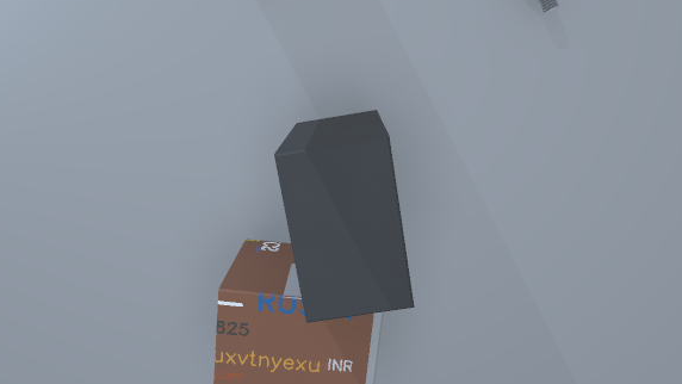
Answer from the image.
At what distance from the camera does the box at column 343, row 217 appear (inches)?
9 inches

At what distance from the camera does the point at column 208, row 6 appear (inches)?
12 inches

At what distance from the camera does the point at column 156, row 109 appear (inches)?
12 inches

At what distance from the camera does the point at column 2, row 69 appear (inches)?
12 inches

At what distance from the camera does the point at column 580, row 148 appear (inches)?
12 inches

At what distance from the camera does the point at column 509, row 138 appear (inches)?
12 inches

